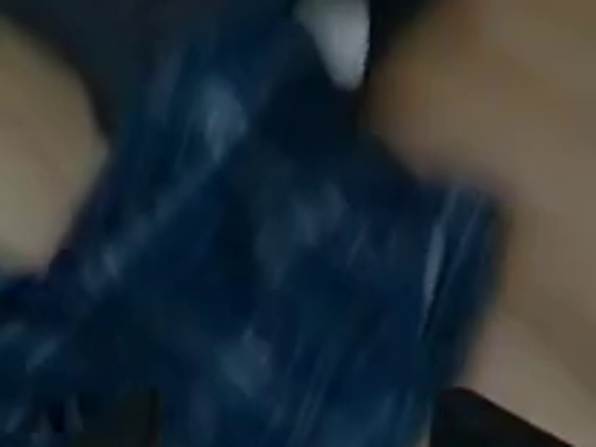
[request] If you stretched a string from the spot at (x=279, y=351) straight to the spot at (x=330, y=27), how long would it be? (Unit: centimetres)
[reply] Roughly 18.0 centimetres
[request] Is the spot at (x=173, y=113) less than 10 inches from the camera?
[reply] Nope
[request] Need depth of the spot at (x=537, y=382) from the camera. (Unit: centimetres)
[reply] Roughly 47.4 centimetres
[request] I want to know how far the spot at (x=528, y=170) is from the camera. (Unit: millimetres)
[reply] Roughly 506 millimetres
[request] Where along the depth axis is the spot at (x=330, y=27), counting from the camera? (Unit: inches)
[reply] Roughly 20.5 inches
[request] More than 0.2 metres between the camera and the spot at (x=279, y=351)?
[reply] Yep
